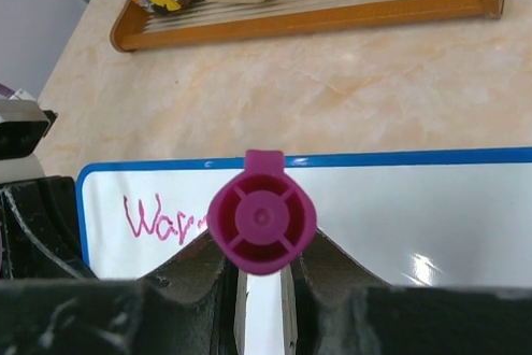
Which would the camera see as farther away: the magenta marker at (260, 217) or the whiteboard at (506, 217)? The whiteboard.
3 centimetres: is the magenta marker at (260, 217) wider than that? No.
